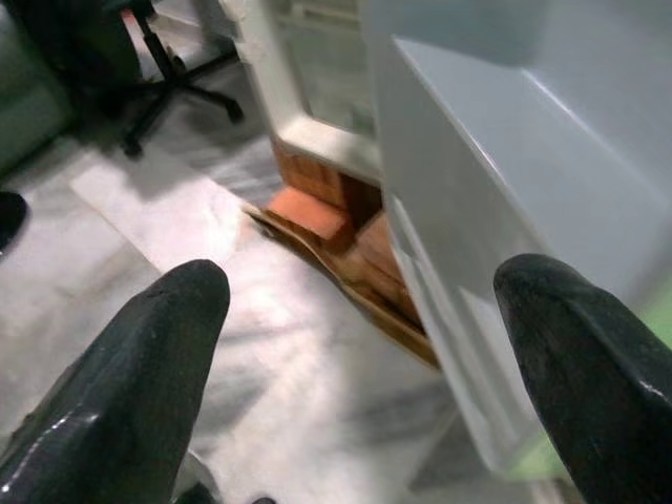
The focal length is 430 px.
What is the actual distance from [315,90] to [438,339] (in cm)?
55.3

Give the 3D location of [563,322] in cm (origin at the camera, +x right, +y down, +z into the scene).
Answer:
(4.0, 1.3, 7.3)

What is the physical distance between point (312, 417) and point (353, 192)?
475mm

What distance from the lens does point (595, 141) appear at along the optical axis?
0.23m

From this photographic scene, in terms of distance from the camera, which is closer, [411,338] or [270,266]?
[411,338]

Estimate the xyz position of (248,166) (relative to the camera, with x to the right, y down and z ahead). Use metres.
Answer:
(-0.251, -0.234, 1.236)

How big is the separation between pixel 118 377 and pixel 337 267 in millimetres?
881

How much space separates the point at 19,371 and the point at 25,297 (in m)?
0.22

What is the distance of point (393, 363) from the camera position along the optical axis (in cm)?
82.9

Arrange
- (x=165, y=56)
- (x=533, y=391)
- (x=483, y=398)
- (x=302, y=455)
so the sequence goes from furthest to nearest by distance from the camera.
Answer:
(x=165, y=56) → (x=302, y=455) → (x=483, y=398) → (x=533, y=391)

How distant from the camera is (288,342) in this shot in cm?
88.7

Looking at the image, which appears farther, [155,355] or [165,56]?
[165,56]

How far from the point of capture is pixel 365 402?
31.35 inches

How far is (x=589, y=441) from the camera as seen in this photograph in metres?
0.07

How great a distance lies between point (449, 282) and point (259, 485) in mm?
535

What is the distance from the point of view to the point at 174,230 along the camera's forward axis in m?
1.14

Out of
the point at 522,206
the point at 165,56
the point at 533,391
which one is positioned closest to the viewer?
the point at 533,391

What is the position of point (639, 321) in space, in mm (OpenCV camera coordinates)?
(50, 12, 68)

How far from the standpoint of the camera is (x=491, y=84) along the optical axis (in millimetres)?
284

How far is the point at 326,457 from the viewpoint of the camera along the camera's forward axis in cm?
75.2

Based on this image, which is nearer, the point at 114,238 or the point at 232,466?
the point at 232,466

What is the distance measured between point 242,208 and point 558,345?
3.638 feet

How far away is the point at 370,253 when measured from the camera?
2.559 feet
